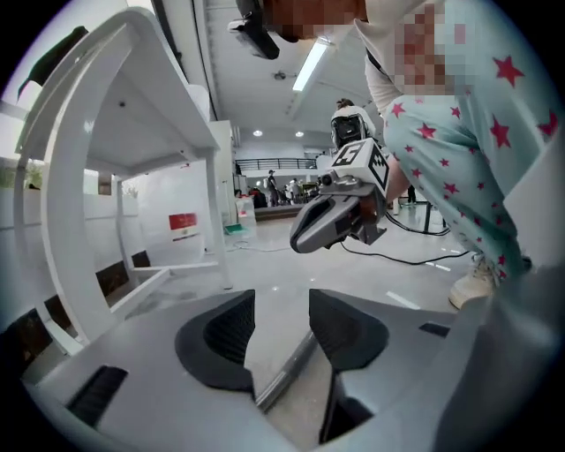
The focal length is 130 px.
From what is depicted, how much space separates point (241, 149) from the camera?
153.81 inches

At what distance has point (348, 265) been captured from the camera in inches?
18.71

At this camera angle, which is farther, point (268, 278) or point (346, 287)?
point (268, 278)

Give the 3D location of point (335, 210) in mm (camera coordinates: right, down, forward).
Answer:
(66, -18, 164)

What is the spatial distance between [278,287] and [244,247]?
1.623ft

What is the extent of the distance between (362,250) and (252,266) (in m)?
0.52

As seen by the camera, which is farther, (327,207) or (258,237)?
(258,237)

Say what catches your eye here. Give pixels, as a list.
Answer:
- handle (287, 372)

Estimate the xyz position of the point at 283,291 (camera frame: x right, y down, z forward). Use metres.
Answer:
(0.002, 0.202, 0.376)

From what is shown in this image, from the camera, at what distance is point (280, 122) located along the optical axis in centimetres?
354.8

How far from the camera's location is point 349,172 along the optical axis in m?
0.17

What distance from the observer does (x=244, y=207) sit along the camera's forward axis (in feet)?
6.08

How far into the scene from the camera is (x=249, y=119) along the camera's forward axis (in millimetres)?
3150

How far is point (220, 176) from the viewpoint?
75.11 inches

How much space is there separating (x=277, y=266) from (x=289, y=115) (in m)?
4.34

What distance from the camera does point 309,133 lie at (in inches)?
171.36

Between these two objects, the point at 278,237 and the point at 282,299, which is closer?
the point at 282,299

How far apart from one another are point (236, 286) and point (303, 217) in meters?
0.38
